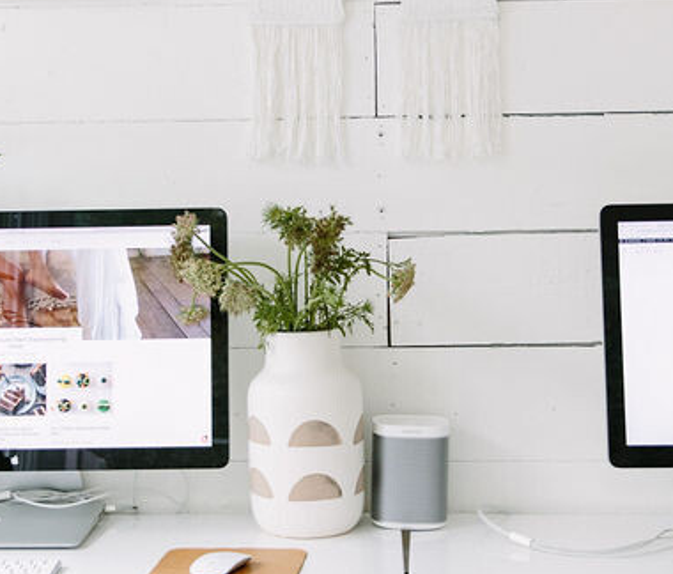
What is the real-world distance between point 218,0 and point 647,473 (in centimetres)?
97

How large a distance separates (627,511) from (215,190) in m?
0.80

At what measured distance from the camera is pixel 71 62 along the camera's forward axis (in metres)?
1.81

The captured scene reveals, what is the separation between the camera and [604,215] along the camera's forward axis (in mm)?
1629

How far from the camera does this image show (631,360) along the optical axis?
5.36 ft

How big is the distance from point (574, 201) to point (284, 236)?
1.51 feet

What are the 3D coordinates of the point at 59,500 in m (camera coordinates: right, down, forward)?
(-0.42, 0.32, 1.78)

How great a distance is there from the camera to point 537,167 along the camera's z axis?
1.80m

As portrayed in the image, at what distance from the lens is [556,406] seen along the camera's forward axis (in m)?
1.82

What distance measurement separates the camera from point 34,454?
1.68 meters

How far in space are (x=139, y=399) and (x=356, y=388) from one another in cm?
31

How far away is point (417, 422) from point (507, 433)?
0.18 metres

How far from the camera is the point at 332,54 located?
70.5 inches

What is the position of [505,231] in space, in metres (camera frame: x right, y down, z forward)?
(0.26, -0.08, 1.81)

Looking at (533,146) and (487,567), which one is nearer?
(487,567)

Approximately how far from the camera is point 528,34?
1788 millimetres

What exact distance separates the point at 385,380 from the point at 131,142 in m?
0.53

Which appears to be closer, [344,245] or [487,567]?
[487,567]

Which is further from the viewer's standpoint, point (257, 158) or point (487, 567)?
point (257, 158)

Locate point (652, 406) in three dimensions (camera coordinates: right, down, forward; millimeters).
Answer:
(432, 164, 1631)

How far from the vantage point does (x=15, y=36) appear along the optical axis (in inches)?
71.4
